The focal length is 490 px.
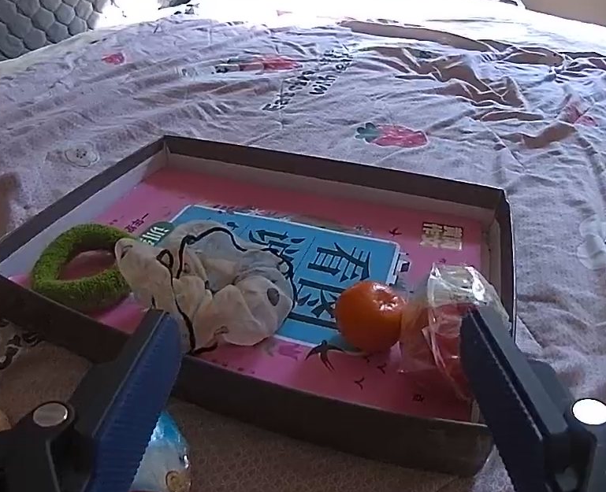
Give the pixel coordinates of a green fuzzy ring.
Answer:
(83,268)

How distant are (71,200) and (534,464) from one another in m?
0.34

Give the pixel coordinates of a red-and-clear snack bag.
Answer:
(147, 489)

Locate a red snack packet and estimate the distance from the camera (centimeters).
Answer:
(443, 331), 19.5 centimeters

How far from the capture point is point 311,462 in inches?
7.92

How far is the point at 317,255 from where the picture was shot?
0.33m

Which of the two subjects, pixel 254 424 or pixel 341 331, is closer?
pixel 254 424

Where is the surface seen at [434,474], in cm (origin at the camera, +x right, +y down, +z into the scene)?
(5.7, 10.4, 19.4)

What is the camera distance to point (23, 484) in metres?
0.06

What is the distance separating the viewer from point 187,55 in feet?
2.24

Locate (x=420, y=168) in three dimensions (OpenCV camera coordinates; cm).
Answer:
(11.1, -7.3, 44.7)

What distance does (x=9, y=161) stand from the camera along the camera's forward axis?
406 millimetres

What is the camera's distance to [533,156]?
1.547ft

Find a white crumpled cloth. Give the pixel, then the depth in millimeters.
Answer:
(218, 292), 229 millimeters

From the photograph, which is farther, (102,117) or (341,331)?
(102,117)

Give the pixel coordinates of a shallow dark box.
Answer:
(250, 398)

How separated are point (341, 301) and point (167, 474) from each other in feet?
0.42

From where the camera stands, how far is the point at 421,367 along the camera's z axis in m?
0.19

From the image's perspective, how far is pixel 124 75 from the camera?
0.61 metres

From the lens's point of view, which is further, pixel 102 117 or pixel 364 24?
pixel 364 24

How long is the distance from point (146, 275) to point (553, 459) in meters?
0.19

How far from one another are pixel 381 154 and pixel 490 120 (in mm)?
189
